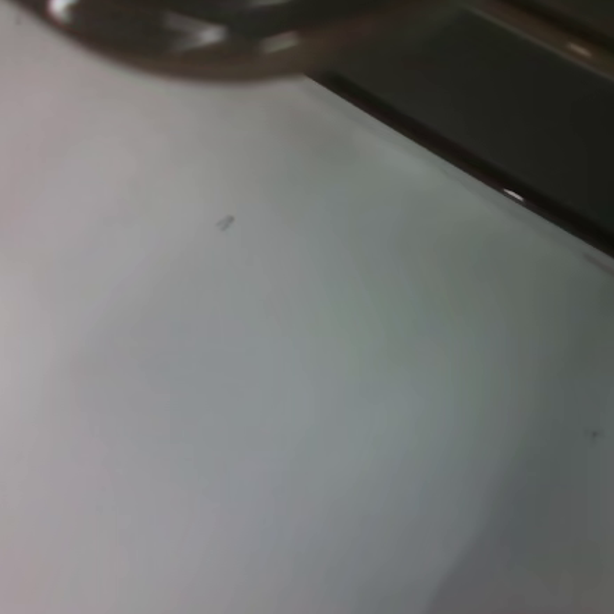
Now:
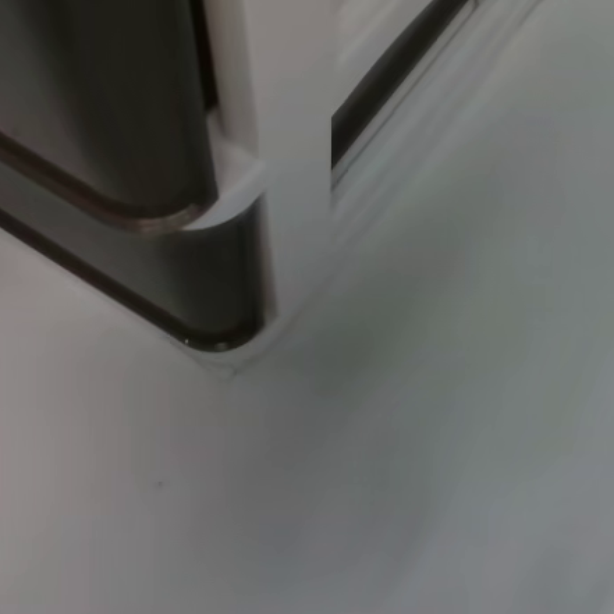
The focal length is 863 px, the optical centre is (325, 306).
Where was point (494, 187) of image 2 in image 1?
out of view
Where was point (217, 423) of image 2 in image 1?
out of view
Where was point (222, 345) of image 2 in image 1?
out of view
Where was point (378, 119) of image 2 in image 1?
out of view
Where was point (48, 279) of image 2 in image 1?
[445, 186]
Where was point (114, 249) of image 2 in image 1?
[573, 144]
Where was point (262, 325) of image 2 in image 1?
out of view
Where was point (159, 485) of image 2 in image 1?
[587, 434]
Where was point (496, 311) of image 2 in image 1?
out of view
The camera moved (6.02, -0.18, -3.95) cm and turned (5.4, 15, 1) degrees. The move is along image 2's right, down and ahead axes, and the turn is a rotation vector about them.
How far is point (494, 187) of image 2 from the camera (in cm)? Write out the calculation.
Same point in image 1: out of view, so can't triangulate
Estimated depth ≈ 30.8 cm
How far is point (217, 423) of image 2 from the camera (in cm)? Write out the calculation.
Same point in image 1: out of view, so can't triangulate
Estimated depth ≈ 27.7 cm
